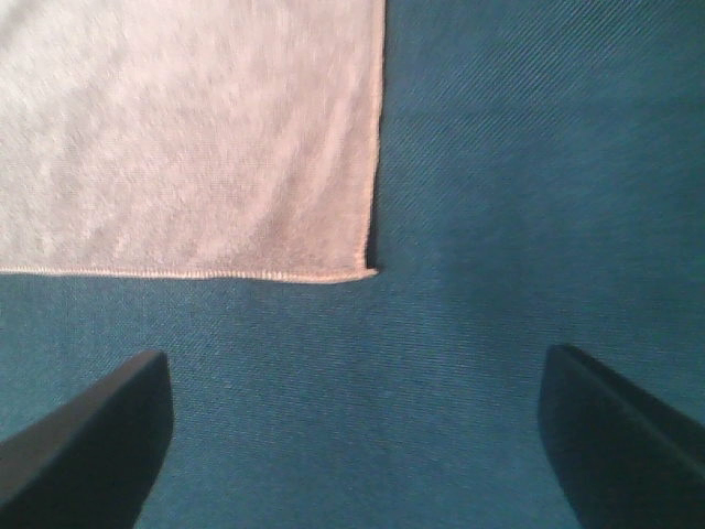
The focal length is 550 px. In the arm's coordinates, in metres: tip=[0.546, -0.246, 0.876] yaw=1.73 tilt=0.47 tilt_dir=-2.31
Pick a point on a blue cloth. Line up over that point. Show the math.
Blue cloth: pixel (366, 405)
Going straight down, the gripper lands at: (431, 317)
Error right in the image: about -0.029 m
Error up in the image: about -0.041 m
Image right, in the arm's axes = (cos(yaw), sin(yaw)) = (cos(1.73), sin(1.73)) = (-0.159, 0.987)
Image up, in the arm's axes = (-sin(yaw), cos(yaw)) = (-0.987, -0.159)
Move = error right * image right + error up * image up = -0.029 * (-0.159, 0.987) + (-0.041) * (-0.987, -0.159) = (0.045, -0.022) m
Target = tip + move = (0.546, -0.246) + (0.045, -0.022) = (0.591, -0.268) m
Length of the move = sqrt(0.045^2 + (-0.022)^2) = 0.050 m
Lined up before the move (within 0.02 m)? 0.050 >= 0.02, so no
